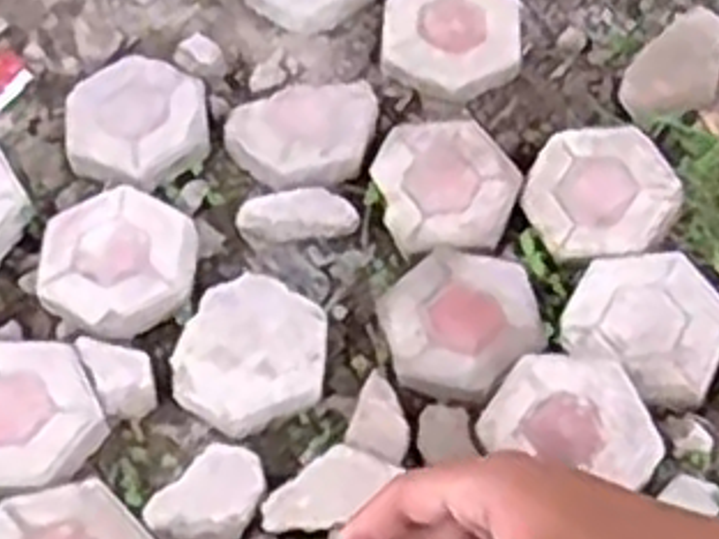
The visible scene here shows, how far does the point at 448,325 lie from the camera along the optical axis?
1.669 meters

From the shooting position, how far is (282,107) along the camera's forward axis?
5.997 ft

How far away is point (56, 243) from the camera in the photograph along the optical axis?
1761 mm

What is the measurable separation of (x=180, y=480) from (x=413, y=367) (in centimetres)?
32.9

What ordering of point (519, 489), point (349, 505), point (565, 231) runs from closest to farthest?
point (519, 489), point (349, 505), point (565, 231)

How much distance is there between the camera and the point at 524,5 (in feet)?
6.332

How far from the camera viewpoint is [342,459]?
5.057 feet

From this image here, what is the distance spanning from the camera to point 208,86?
186.7cm

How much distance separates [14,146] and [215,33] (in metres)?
0.346

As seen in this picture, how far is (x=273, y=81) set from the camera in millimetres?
1906

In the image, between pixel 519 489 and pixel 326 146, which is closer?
pixel 519 489

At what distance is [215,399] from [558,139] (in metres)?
0.593

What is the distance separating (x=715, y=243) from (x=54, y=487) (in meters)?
0.886

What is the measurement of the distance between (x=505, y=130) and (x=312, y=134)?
0.288 m

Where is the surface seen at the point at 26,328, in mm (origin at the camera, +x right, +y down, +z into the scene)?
(-449, 79, 1739)

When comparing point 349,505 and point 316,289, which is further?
point 316,289

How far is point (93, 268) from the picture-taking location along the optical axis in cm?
171.2

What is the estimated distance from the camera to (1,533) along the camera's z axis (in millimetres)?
1537

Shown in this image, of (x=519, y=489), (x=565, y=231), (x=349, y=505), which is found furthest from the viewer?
(x=565, y=231)

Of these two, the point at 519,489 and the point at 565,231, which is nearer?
the point at 519,489

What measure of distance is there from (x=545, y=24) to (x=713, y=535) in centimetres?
155.9

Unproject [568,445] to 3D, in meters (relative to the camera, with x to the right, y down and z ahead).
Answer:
(0.250, 0.211, 1.557)

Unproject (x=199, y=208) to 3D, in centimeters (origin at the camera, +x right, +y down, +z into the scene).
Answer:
(-22.4, -8.6, 179.5)
